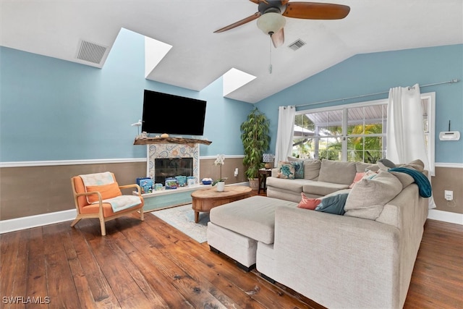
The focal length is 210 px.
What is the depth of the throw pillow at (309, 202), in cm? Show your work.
Opposite edges: (301, 196), (320, 202)
Real size: about 16.3 cm
Apparent size = sqrt((320 - 301)^2 + (202 - 196)^2) = 20 px
Distance = focal length * real size / apparent size = 210 * 16.3 / 20 = 171.2 cm
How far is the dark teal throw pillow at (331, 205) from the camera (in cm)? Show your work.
Opposite edges: (314, 209), (344, 209)
Real size: about 21.3 cm
Apparent size = 344 - 314 = 30 px
Distance = focal length * real size / apparent size = 210 * 21.3 / 30 = 149.1 cm
